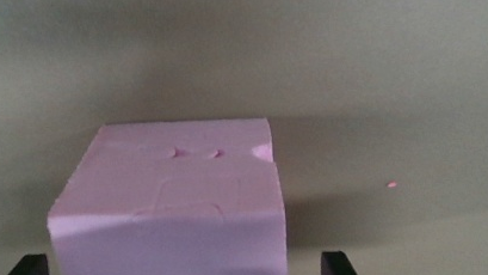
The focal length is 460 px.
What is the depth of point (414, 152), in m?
0.173
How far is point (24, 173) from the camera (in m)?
0.180
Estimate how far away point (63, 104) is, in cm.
17.0
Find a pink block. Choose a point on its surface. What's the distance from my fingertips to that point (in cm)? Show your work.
Where the fingertips would meet: pixel (185, 258), depth ~ 16.4 cm
Pink block: pixel (167, 220), depth ~ 11.3 cm
Ahead = object depth - fingertip depth = 11.3 - 16.4 = -5.1 cm
Right of the fingertips ~ -0.1 cm
Down from the fingertips ~ -2.8 cm
Straight-line distance = sqrt(ahead**2 + right**2 + down**2) = sqrt((-5.1)**2 + (-0.1)**2 + (-2.8)**2) = 5.8 cm
